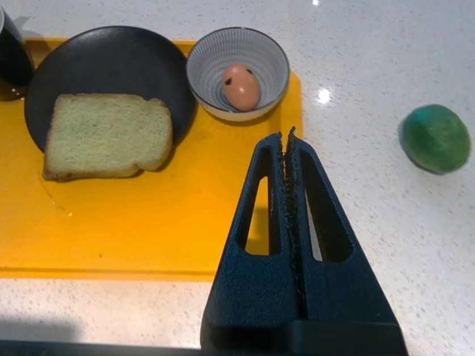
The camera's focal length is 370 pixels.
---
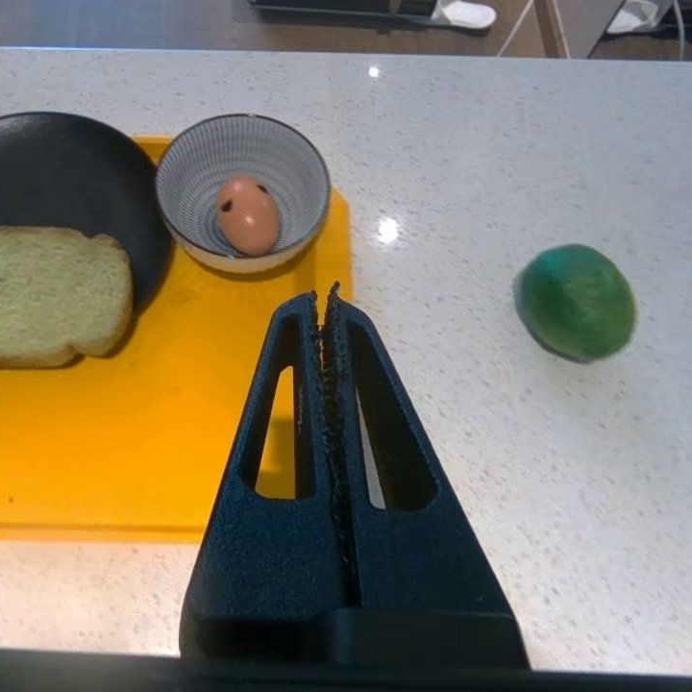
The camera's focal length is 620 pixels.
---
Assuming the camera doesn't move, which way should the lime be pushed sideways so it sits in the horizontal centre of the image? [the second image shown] left
